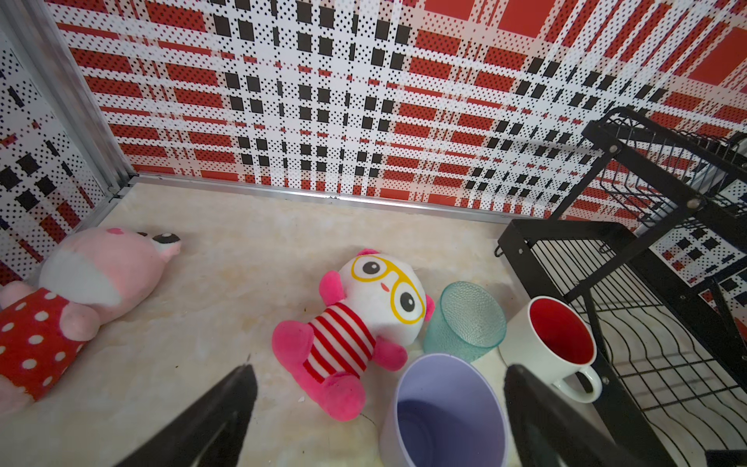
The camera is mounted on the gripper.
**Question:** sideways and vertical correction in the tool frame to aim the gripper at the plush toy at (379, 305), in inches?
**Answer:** 0.1 in to the right, then 4.7 in down

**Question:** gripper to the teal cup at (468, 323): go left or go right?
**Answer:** right

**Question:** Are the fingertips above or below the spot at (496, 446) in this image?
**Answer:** above

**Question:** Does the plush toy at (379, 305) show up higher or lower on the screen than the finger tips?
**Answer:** higher

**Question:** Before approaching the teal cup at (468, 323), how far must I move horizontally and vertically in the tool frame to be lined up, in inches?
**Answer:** 3.9 in to the right, then 4.9 in down

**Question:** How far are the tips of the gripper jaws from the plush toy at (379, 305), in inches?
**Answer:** roughly 8.2 in

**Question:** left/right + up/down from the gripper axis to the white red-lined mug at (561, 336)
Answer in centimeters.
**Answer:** 25.1 cm to the right, then 19.4 cm down

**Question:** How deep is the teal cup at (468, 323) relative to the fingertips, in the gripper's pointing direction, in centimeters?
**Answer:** roughly 14.9 cm

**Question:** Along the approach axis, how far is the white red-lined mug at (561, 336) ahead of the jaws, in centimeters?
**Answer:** roughly 19.6 cm

